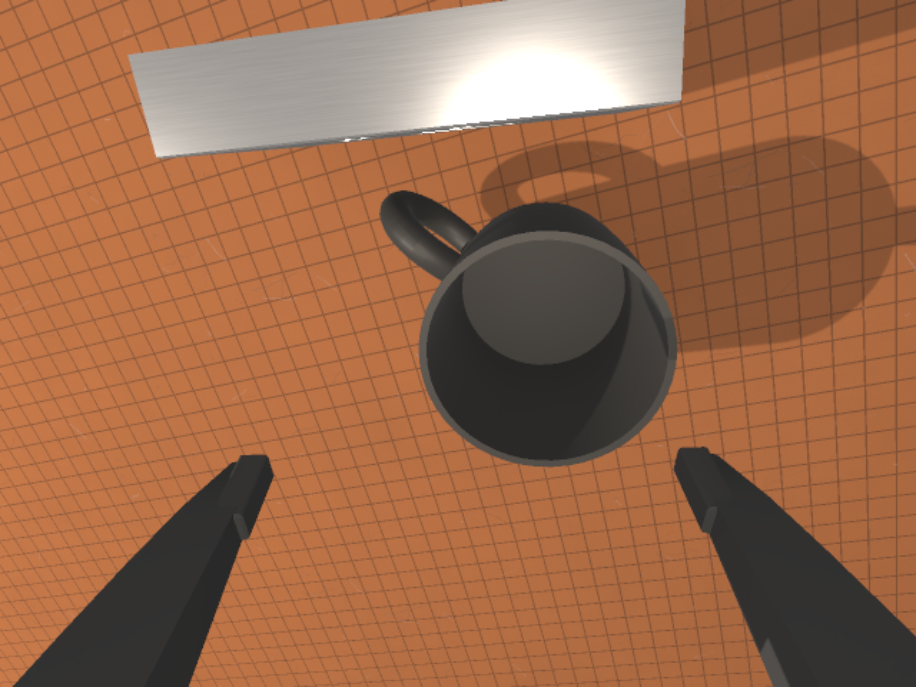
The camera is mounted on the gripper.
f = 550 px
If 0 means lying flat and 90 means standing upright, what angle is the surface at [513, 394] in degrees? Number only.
89

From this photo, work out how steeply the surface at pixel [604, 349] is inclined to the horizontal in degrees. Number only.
87

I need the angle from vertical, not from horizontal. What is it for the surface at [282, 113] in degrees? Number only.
90

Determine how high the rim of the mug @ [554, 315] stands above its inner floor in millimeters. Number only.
70

